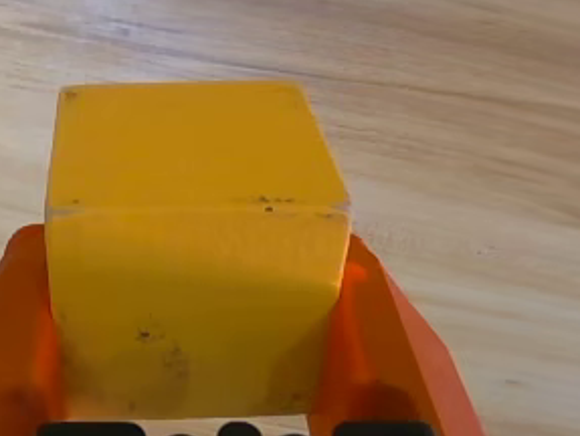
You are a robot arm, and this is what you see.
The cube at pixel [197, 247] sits 113 millimetres from the camera.
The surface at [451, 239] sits 296 millimetres from the camera.
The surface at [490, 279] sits 308 millimetres from the camera.
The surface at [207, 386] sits 130 millimetres from the camera.
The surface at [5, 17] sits 236 millimetres from the camera.
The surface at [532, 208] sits 293 millimetres from the camera.
